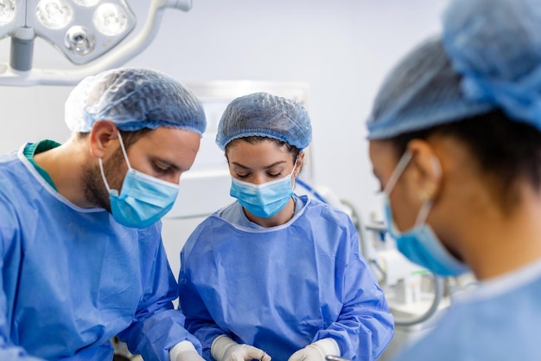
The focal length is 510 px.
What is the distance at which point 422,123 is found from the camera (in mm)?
770

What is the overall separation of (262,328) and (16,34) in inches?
40.0

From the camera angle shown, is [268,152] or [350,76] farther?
[350,76]

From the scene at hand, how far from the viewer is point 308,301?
150 centimetres

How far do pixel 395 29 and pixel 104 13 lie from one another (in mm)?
2483

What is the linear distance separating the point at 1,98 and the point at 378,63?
2.25m

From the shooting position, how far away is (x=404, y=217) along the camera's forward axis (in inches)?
34.7

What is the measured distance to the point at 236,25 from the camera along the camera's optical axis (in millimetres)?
2678

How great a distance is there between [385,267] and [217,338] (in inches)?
52.9

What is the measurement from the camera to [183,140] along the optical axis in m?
1.29

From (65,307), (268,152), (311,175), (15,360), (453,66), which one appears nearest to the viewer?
(453,66)

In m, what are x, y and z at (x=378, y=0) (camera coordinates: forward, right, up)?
(3.31, 0.70, 1.16)

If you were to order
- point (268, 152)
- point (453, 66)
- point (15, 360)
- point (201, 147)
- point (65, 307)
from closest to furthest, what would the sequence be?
point (453, 66), point (15, 360), point (65, 307), point (268, 152), point (201, 147)

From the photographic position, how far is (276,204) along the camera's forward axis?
1.56 metres

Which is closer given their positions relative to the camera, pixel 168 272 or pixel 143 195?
pixel 143 195

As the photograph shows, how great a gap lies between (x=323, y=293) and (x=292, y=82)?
1513 millimetres

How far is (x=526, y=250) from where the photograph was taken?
0.70 meters

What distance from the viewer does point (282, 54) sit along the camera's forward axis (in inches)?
113

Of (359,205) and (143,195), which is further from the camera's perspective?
(359,205)

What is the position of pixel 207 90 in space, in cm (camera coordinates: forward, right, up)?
(244, -30, 43)

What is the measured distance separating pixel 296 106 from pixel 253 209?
1.20 feet

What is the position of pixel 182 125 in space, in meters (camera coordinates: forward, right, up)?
(1.29, -0.22, 0.14)

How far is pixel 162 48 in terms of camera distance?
2.41 metres
